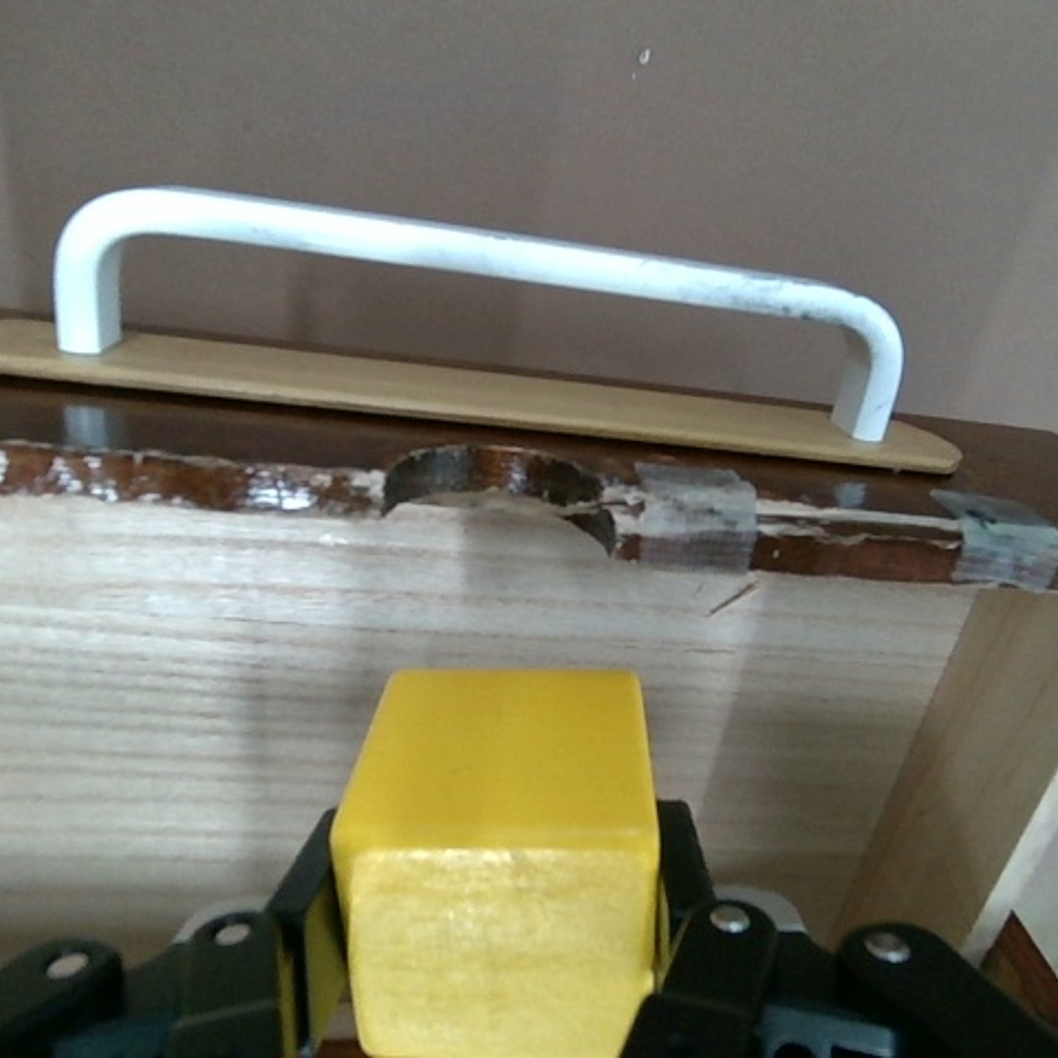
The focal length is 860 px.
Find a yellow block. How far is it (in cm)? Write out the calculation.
Position in the image: (494, 838)
Edges: (336, 865), (657, 865)
Span in pixels = 657 − 336 = 321 px
Actual span ≈ 4.8 cm
Depth = focal length × actual span ÷ span in pixels = 860 × 4.8 ÷ 321 = 12.9 cm
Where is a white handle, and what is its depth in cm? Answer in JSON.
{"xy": [111, 219], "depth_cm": 14.7}
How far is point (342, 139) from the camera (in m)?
0.278
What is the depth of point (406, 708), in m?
0.159
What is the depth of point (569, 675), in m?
0.171
